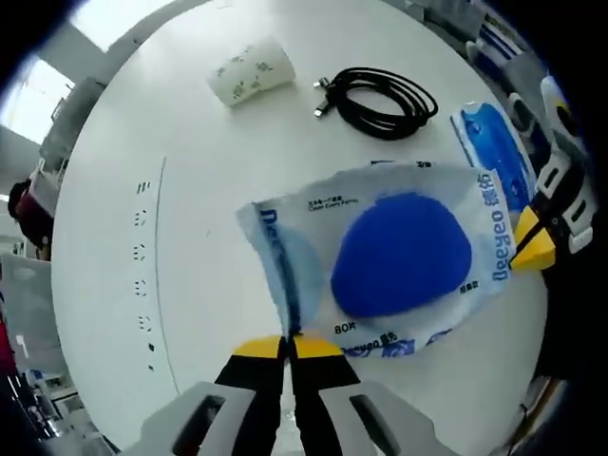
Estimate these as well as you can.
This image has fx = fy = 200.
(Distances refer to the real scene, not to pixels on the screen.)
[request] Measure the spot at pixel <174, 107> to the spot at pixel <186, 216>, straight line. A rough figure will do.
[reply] Estimated: 213 millimetres.
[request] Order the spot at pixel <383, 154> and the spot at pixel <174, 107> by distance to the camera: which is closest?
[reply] The spot at pixel <383, 154> is in front.
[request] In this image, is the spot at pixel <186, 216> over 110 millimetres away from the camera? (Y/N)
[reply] Y
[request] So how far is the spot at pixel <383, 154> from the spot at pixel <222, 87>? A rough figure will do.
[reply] Best guess: 178 millimetres.
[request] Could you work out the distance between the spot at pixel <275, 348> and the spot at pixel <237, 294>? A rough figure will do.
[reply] Approximately 96 millimetres.
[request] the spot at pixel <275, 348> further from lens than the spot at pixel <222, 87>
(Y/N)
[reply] N
